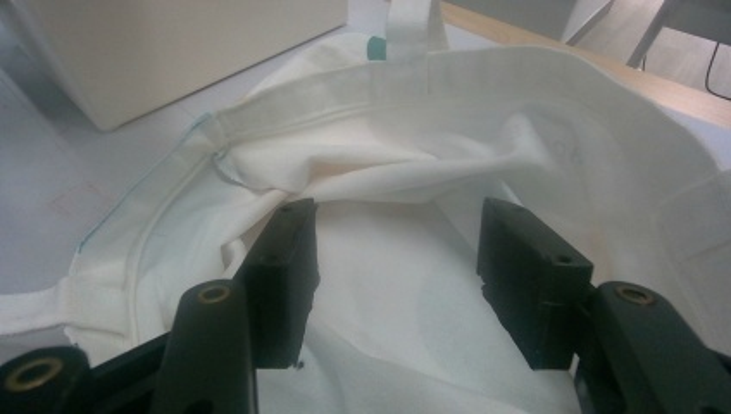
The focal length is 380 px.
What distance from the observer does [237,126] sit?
0.699ft

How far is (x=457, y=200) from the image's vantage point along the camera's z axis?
0.739ft

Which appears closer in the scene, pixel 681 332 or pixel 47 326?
pixel 681 332

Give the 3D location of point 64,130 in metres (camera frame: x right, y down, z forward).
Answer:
(-0.238, -0.060, 0.295)

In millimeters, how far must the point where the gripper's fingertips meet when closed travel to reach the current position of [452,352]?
108

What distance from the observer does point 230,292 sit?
0.226 ft

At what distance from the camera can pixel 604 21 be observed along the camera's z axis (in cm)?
191.4

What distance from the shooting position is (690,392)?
0.048 metres

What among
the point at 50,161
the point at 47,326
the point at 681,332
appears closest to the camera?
the point at 681,332

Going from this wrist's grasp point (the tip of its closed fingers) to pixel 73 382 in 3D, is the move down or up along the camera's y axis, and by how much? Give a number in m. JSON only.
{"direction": "down", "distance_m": 0.018}

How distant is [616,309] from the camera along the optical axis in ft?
0.201

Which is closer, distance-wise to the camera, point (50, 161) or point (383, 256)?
point (383, 256)

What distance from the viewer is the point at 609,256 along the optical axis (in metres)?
0.179

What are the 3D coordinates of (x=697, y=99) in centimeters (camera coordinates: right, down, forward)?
(34.5, -11.1, 38.7)

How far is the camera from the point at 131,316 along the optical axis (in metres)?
0.178

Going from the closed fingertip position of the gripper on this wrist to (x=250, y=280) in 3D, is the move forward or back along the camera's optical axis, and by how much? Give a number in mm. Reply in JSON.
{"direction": "back", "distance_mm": 39}

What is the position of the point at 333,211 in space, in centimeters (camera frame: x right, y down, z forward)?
(-2.0, 0.3, 23.9)

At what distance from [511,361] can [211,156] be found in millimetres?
193

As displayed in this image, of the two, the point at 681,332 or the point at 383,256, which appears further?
the point at 383,256

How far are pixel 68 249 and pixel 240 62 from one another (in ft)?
0.688

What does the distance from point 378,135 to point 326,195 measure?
53mm

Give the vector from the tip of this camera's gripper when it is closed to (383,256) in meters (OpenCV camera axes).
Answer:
(0.002, 0.023, 0.110)

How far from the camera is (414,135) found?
9.33 inches

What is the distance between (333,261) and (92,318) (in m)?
0.117

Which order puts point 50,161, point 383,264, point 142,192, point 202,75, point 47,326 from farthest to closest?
1. point 202,75
2. point 50,161
3. point 383,264
4. point 142,192
5. point 47,326

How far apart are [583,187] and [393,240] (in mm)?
105

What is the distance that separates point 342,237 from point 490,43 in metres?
0.306
